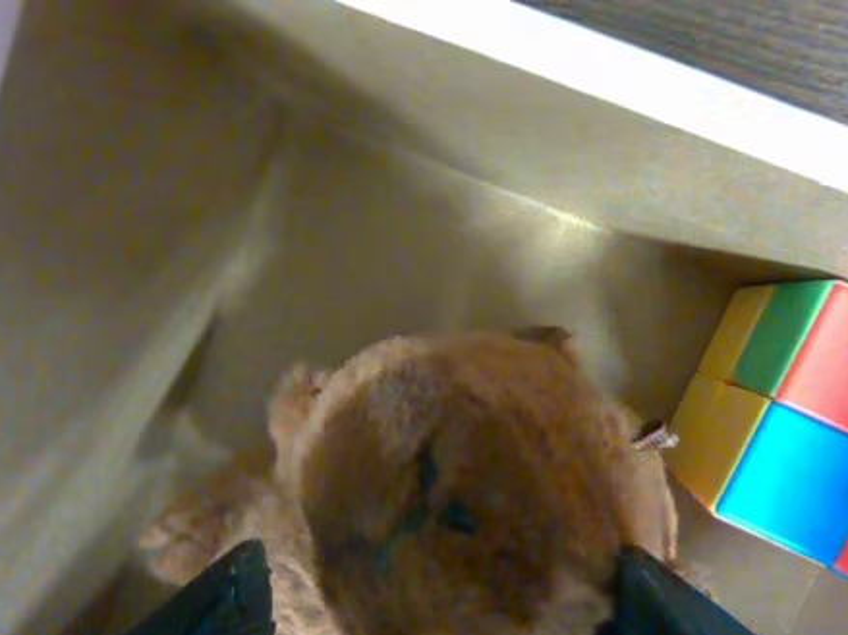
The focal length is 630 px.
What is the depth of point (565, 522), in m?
0.090
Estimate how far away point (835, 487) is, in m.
0.117
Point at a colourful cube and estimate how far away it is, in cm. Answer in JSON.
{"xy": [806, 475], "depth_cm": 11.7}
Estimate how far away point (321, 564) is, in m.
0.096
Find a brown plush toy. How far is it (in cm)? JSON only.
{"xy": [454, 500], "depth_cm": 9.4}
